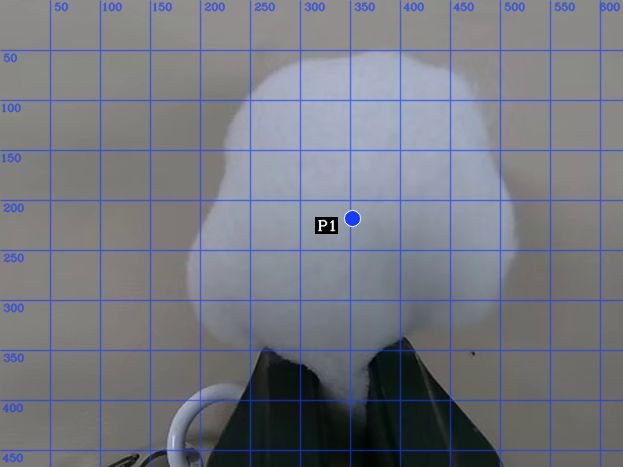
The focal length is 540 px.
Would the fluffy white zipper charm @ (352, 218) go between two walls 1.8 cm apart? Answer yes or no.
no
